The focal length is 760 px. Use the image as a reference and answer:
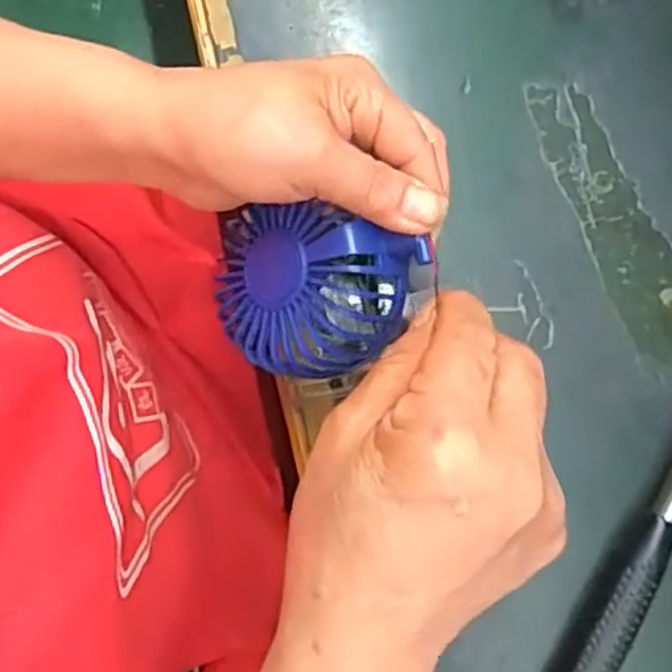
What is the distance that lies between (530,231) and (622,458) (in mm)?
116

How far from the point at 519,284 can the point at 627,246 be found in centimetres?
5.9

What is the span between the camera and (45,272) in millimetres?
327

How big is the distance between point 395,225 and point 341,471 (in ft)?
0.312

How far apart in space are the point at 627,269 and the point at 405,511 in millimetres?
209

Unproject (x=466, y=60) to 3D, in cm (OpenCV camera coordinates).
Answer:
(7.0, -14.6, 38.0)

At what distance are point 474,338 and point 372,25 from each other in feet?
0.692

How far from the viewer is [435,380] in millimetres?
248

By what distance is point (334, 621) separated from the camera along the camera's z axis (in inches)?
9.95

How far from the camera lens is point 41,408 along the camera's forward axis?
0.902 ft

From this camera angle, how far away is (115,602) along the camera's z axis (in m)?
0.306

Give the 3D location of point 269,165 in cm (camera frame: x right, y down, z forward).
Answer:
(-2.4, -6.3, 27.1)

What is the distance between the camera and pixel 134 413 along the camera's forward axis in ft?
1.258

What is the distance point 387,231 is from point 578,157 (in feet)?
0.468

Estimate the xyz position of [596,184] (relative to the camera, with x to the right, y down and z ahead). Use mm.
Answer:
(135, -80, 382)

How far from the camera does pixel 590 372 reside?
0.382m

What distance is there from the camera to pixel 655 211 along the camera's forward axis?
38.0cm

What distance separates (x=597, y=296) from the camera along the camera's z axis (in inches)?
15.03
